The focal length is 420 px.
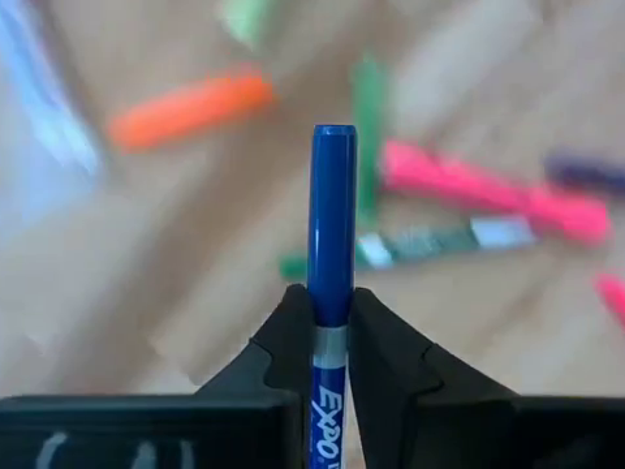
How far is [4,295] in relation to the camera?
23.8 centimetres

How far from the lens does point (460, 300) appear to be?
23.8 cm

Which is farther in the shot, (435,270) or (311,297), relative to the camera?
(435,270)

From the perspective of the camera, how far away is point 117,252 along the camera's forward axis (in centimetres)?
23.4

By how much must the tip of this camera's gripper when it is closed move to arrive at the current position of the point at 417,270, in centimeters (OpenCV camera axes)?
(5.2, 0.0, 12.5)

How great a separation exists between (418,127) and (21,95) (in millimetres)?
212

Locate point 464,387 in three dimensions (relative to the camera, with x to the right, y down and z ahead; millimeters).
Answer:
(22, 22, 61)

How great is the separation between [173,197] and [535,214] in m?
0.191

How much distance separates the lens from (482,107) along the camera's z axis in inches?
8.71

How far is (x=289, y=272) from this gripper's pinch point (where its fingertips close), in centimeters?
12.6

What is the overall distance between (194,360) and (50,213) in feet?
0.384

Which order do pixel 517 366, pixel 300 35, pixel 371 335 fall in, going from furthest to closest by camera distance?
pixel 517 366
pixel 300 35
pixel 371 335

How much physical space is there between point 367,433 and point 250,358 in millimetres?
29

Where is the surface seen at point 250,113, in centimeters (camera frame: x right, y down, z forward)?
(-3.3, -6.3, 22.2)

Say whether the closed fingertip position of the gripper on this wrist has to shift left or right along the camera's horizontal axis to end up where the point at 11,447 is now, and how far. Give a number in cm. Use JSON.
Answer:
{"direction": "left", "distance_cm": 3.1}

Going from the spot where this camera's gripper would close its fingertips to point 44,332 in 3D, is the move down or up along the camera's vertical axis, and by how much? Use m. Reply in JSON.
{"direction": "down", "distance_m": 0.038}

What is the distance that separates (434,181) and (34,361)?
0.830 ft

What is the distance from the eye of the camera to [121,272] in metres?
0.236

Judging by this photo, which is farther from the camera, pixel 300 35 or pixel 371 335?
pixel 300 35

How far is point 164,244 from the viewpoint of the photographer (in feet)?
0.765

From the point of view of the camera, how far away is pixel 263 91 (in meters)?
0.219

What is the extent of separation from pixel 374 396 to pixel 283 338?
0.75 inches

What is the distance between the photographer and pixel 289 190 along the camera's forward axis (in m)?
0.228

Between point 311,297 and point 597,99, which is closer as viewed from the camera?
point 311,297

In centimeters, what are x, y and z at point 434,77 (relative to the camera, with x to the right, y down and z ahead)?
(6.2, -8.0, 21.9)

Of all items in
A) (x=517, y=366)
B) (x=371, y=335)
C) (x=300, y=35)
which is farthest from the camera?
(x=517, y=366)

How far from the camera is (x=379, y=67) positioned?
218 mm
